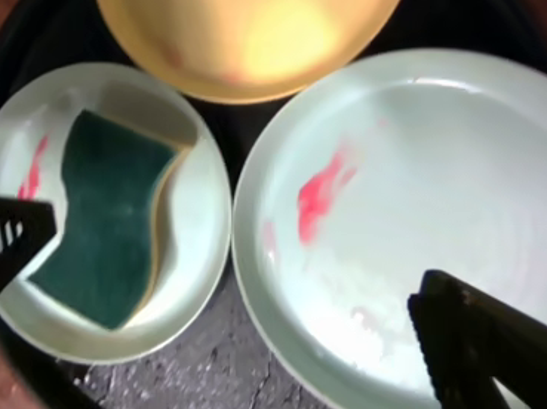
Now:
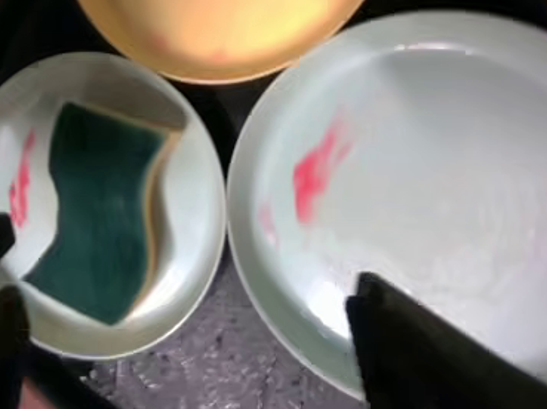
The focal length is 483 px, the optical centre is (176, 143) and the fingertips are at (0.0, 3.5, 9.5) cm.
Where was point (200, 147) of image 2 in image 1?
[209, 163]
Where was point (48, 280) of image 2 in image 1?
[52, 282]
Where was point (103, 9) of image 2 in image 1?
[124, 21]
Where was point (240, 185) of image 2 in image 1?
[246, 202]
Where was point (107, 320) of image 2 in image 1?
[106, 326]
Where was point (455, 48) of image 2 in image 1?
[461, 85]
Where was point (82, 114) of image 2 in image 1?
[97, 124]
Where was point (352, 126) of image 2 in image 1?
[358, 152]
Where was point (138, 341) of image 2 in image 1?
[134, 348]
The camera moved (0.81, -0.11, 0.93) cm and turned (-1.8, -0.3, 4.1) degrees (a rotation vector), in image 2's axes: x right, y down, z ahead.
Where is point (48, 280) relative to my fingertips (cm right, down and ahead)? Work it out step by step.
In image 1: (52, 282)
Lens distortion: small
Corrected for the turn = (52, 282) rotated by (1.8, 0.3, -4.1) degrees = (65, 274)
Disparity in x = 65 - 48 = 17 px
Pixels from centre = 65 - 176 = -111 px
Depth = (focal length · move right - pixels from centre · move ahead) / disparity = (483 · 0.81 - (-111) · 0.93) / 17 = (391.23 - (-103.23)) / 17 = 494.46 / 17 = 29.1 cm
Right of the camera = (x - centre x) · depth / focal length = (48 - 176) · 29.1 / 483 = -7.7 cm
Down from the camera = (y - centre y) · depth / focal length = (280 - 143) · 29.1 / 483 = 8.3 cm
Offset = (right, down, depth) - fingertips = (-7.7, 8.3, 29.1) - (0.0, 3.5, 9.5) = (-7.7, 4.8, 19.6) cm
Between the fingers? no
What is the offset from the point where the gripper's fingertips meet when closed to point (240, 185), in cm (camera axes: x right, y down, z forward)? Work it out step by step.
In image 1: (246, 202)
Lens distortion: small
Corrected for the turn = (246, 202) rotated by (1.8, 0.3, -4.1) degrees = (252, 181)
Disparity in x = 252 - 240 = 12 px
Pixels from centre = 252 - 176 = 76 px
Depth = (focal length · move right - pixels from centre · move ahead) / disparity = (483 · 0.81 - 76 · 0.93) / 12 = (391.23 - 70.68) / 12 = 320.55 / 12 = 26.7 cm
Right of the camera = (x - centre x) · depth / focal length = (240 - 176) · 26.7 / 483 = 3.5 cm
Down from the camera = (y - centre y) · depth / focal length = (185 - 143) · 26.7 / 483 = 2.3 cm
Offset = (right, down, depth) - fingertips = (3.5, 2.3, 26.7) - (0.0, 3.5, 9.5) = (3.5, -1.2, 17.2) cm
Between the fingers? no
